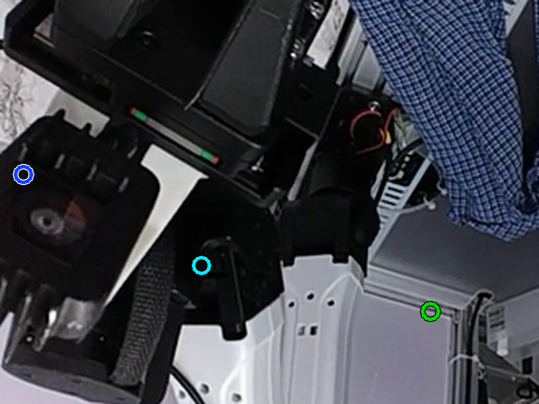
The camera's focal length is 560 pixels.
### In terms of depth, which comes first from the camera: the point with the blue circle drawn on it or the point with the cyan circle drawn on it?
The point with the blue circle drawn on it.

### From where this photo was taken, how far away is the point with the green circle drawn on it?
75.7 centimetres.

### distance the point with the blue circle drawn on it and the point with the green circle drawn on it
72.3 centimetres.

